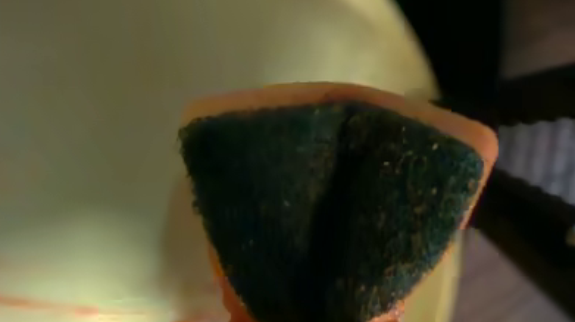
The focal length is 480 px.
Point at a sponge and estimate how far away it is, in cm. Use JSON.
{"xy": [334, 184], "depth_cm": 7.4}
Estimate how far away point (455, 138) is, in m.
0.075
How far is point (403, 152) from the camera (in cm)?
7.4
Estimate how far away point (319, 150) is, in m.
0.074
